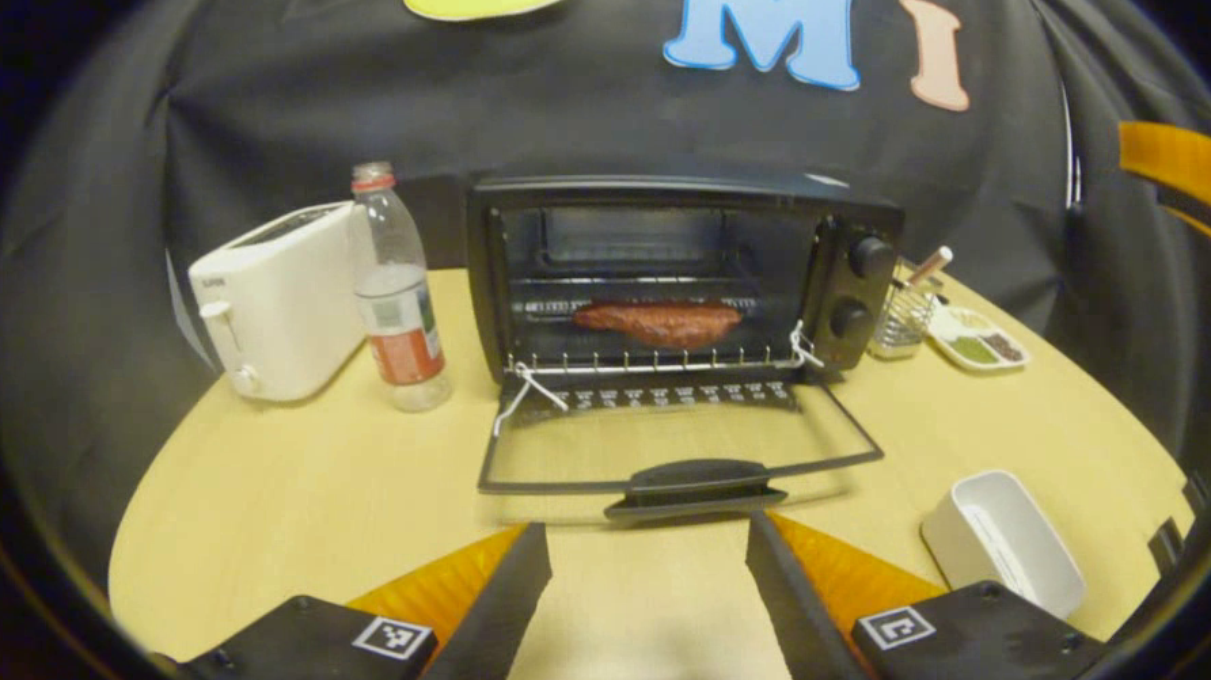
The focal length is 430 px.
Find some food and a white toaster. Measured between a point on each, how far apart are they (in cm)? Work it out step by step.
Food: at (665, 323), depth ~ 34.9 cm
White toaster: at (273, 282), depth ~ 28.7 cm
Gap across the image ~ 35.2 cm
Depth gap = 34.9 - 28.7 = 6.2 cm
Distance = sqrt(gap across the image**2 + depth gap**2) = sqrt(35.2**2 + 6.2**2) = 35.7 cm
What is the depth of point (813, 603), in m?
0.08
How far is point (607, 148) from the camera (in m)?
0.61
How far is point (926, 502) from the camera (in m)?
0.26
